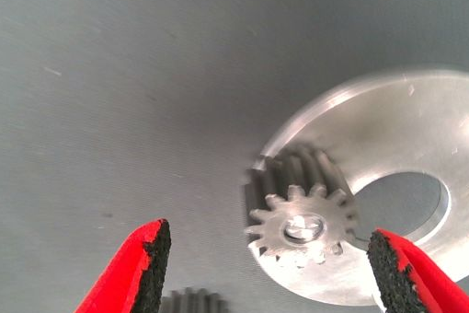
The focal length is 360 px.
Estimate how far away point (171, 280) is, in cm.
19.1
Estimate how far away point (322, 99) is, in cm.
13.7
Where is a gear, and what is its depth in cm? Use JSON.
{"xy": [305, 228], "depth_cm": 13.0}
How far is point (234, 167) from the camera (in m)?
0.153
